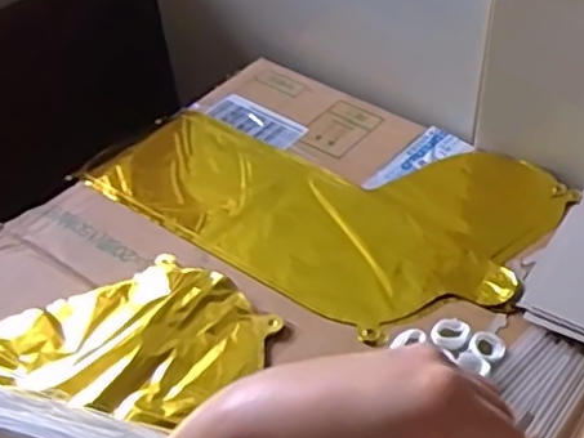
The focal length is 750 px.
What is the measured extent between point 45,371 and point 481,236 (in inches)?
13.58

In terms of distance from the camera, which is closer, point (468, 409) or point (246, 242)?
point (468, 409)

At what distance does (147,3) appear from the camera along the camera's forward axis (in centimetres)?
105.1

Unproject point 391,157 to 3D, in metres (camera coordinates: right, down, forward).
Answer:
(0.094, -0.057, 0.694)

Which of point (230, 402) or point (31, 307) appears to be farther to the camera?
point (31, 307)

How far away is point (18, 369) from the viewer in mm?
537

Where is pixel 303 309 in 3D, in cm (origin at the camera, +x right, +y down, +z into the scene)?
(1.0, 6.9, 57.0)

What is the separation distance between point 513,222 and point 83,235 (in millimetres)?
362

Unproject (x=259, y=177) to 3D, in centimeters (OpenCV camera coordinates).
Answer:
(-2.7, -3.8, 69.0)

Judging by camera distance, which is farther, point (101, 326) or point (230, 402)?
point (101, 326)

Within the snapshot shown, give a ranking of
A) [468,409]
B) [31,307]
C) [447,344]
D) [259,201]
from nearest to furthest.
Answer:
[468,409], [447,344], [31,307], [259,201]

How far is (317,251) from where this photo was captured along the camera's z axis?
0.61 metres

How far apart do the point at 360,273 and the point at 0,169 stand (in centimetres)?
64.3

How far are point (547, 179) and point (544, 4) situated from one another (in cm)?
15.4

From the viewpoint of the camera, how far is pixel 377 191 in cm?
66.7

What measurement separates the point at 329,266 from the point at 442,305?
0.316 ft

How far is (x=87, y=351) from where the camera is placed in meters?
0.55

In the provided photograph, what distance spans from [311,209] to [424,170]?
0.391 ft

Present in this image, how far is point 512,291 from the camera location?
1.854 ft

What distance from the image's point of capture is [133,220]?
0.65 m

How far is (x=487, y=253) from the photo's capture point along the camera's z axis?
0.60 metres

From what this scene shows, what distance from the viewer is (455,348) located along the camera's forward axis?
0.53 meters

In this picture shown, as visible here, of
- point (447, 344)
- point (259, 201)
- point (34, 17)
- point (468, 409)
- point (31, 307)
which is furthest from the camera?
point (34, 17)
